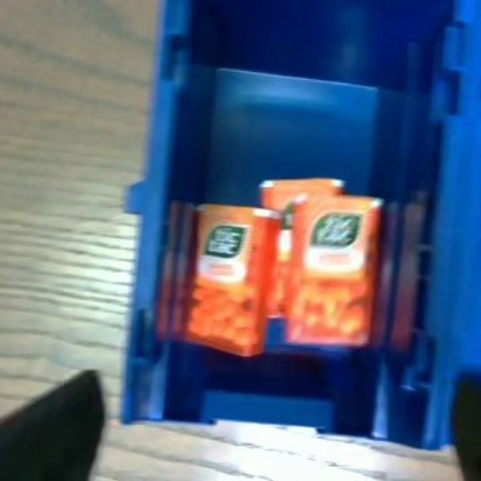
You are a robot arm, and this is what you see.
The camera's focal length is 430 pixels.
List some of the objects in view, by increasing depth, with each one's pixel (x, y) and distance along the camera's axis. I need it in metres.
orange tic tac box: [235, 253]; 0.181 m
orange tic tac box: [333, 271]; 0.181 m
orange tic tac box: [278, 195]; 0.195 m

